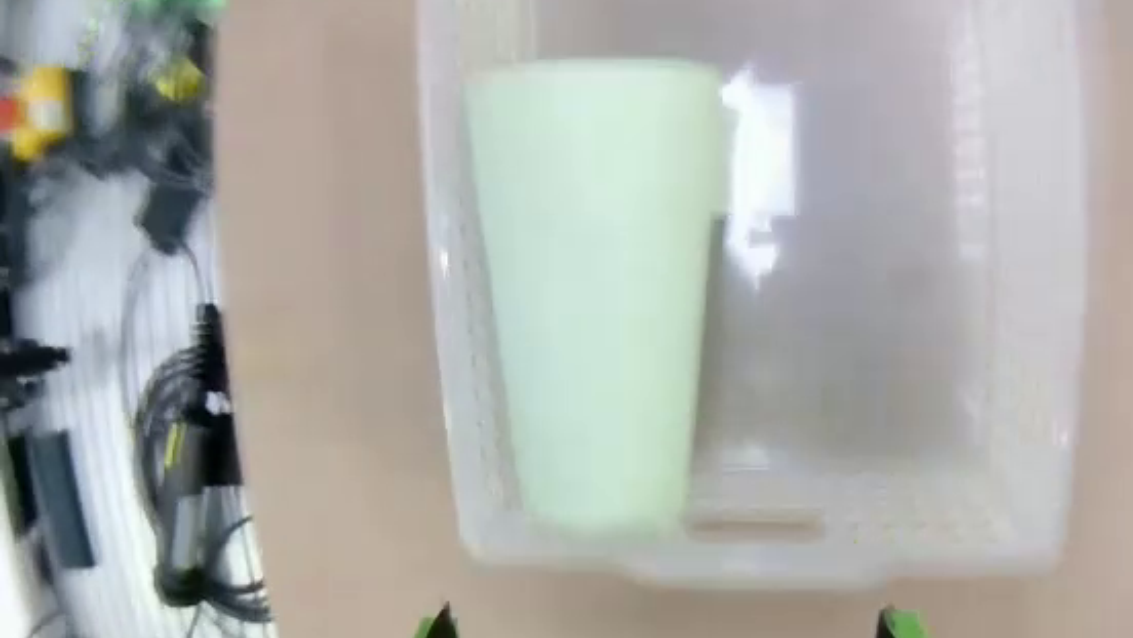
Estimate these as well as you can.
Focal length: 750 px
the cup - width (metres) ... 0.069
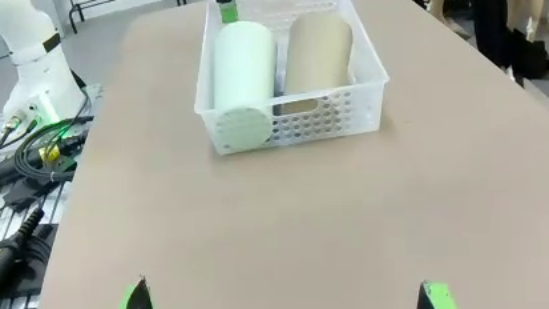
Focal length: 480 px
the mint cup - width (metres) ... 0.070
